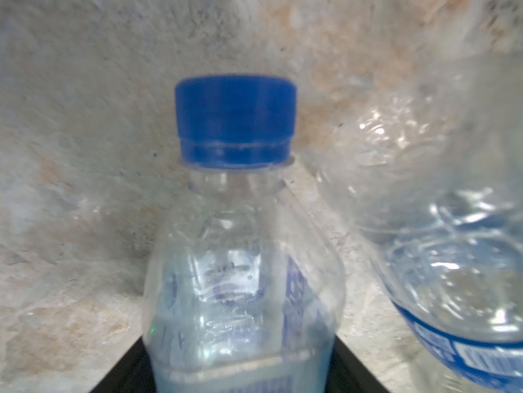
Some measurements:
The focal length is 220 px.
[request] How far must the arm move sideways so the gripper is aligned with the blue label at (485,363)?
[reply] right by 88 millimetres
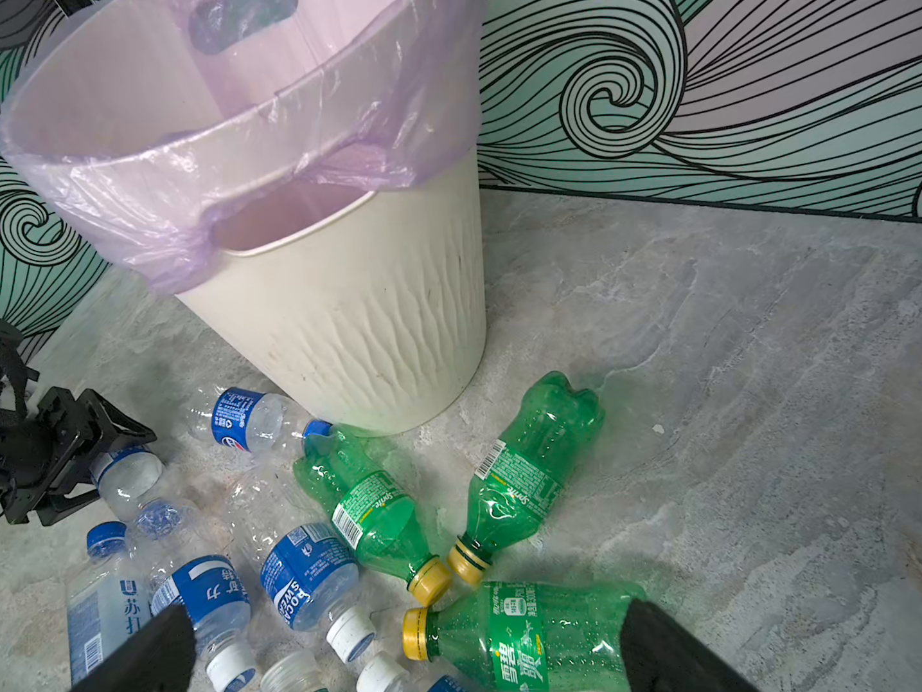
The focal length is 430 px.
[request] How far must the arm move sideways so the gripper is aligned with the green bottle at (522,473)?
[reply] right by 88 millimetres
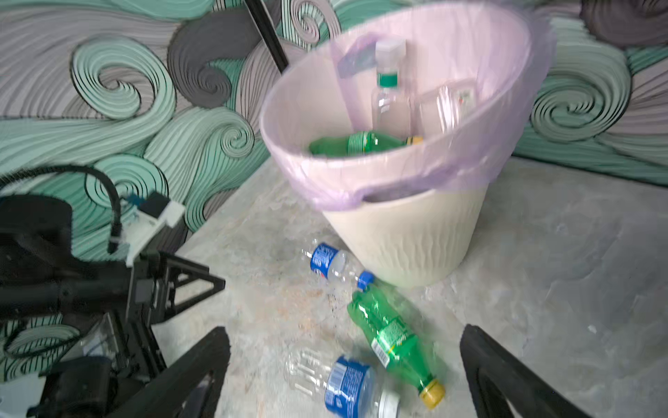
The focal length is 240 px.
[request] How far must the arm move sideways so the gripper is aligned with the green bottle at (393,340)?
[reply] right by 68 millimetres
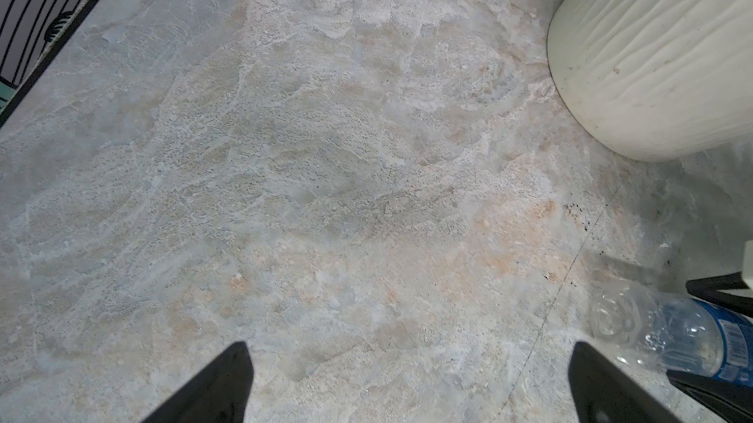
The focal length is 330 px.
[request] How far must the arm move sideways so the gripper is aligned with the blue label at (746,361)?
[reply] right by 266 millimetres
